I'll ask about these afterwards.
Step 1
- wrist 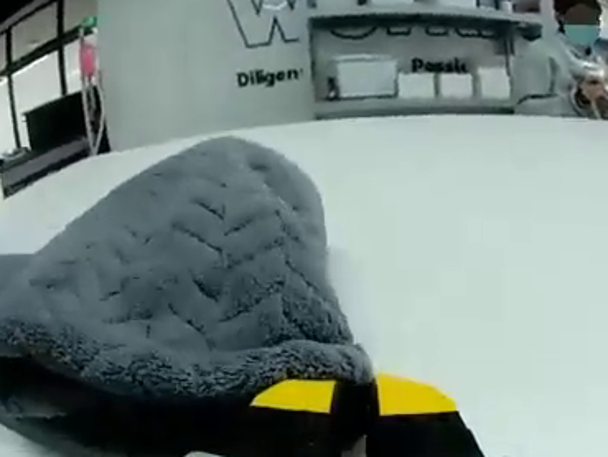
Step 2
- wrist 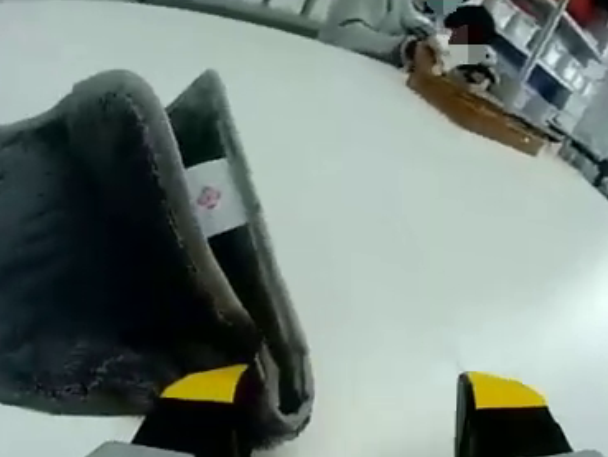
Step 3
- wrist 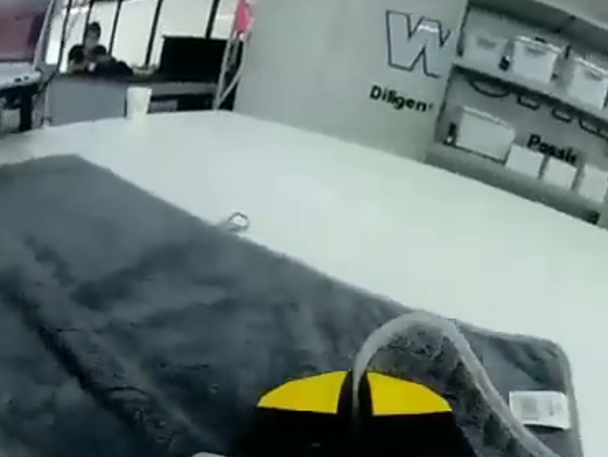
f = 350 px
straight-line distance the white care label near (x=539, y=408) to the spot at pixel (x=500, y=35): 9 ft
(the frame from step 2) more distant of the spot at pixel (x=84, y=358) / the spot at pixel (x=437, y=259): the spot at pixel (x=437, y=259)
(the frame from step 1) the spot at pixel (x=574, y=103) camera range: 3 ft
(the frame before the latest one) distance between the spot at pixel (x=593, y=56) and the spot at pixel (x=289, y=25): 11 ft
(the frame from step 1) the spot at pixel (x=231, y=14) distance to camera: 7 ft
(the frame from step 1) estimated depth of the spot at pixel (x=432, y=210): 1 ft
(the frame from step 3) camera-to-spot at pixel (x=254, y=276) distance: 1 ft
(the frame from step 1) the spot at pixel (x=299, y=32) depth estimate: 7 ft
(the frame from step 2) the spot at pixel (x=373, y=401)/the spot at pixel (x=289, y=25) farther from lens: the spot at pixel (x=289, y=25)
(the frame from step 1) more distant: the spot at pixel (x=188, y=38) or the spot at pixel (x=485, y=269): the spot at pixel (x=188, y=38)
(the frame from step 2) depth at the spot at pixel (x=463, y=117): 2 ft
